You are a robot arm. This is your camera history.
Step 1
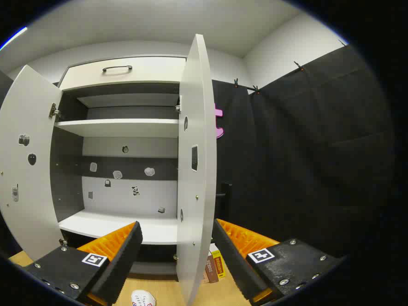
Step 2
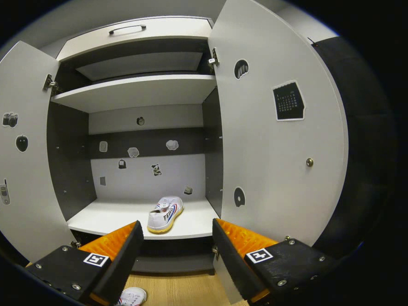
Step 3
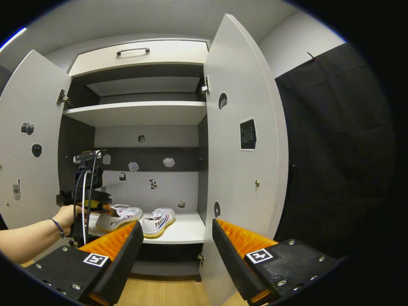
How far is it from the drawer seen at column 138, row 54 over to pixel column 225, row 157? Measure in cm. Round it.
Looks like 47 cm.
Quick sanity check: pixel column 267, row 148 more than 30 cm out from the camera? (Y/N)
N
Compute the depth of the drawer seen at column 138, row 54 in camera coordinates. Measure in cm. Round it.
I'd estimate 35 cm.
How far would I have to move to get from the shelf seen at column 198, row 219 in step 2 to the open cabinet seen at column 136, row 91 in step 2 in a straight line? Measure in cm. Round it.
Around 49 cm, point to point.
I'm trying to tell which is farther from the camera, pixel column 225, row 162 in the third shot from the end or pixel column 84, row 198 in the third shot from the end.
Looks like pixel column 225, row 162 in the third shot from the end.
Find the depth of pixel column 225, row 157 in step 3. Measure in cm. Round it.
It's roughly 27 cm from the lens.
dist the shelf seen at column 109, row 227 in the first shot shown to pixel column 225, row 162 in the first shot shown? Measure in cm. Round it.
Estimated: 81 cm.
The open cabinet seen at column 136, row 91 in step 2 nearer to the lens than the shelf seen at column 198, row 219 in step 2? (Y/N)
Y
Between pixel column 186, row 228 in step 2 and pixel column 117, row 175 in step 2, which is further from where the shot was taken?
Pixel column 117, row 175 in step 2, I'd say.
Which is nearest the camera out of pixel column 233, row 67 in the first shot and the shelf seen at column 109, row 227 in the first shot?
It's the shelf seen at column 109, row 227 in the first shot.
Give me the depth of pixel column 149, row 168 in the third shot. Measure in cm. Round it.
That's 63 cm.
